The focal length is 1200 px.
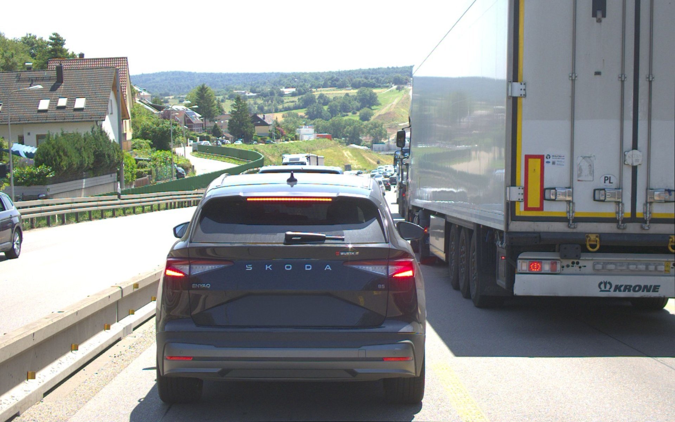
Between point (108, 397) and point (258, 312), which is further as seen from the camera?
point (108, 397)

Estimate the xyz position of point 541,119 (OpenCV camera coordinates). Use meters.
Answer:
(2.02, -0.84, 11.77)

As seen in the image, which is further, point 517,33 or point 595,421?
point 517,33

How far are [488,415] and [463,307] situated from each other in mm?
7227

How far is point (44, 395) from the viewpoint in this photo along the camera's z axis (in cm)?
834

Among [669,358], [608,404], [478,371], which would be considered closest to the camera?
[608,404]

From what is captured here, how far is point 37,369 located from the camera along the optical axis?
8457 mm

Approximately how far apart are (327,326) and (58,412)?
2081 millimetres

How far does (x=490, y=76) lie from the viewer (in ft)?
47.3

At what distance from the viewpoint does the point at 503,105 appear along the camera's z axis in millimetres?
13081

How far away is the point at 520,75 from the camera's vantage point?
12.0 m

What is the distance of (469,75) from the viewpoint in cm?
1661

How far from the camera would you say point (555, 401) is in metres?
8.64

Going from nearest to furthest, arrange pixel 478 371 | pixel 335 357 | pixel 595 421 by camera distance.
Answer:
pixel 335 357 → pixel 595 421 → pixel 478 371

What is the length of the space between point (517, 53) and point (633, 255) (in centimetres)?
297

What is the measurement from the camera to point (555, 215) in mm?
11642

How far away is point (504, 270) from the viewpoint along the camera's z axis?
14.2 meters

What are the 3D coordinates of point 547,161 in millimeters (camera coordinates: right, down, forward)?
(2048, -433, 11628)

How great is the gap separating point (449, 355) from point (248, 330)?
412 cm

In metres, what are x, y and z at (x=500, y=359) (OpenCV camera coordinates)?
(1.47, 1.35, 10.68)

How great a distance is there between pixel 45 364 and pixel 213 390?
5.71ft

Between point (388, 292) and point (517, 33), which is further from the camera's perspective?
point (517, 33)

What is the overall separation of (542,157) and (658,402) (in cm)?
364
